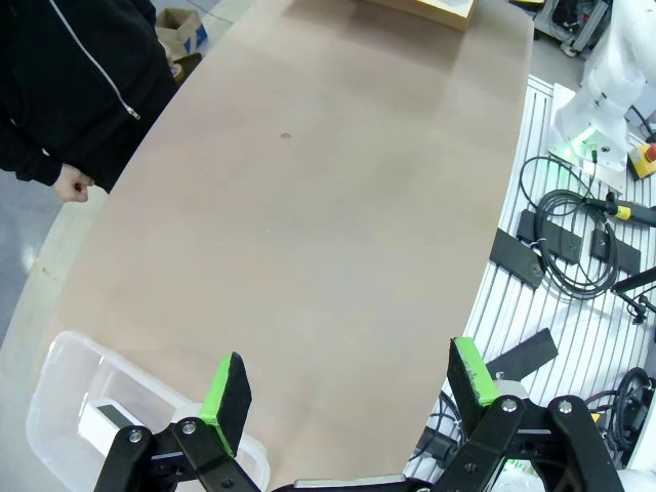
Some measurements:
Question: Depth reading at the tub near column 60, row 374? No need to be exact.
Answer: 40 centimeters.

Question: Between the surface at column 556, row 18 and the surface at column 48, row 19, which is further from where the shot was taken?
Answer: The surface at column 556, row 18.

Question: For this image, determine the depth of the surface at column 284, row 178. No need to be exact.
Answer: 55 centimeters.

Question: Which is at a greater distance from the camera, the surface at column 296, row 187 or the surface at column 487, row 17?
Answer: The surface at column 487, row 17.

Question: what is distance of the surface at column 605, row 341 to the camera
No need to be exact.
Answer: 60 centimeters.

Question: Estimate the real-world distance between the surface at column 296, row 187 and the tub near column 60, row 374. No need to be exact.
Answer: 44 centimeters.

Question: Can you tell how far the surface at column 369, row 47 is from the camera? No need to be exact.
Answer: 62 centimeters.

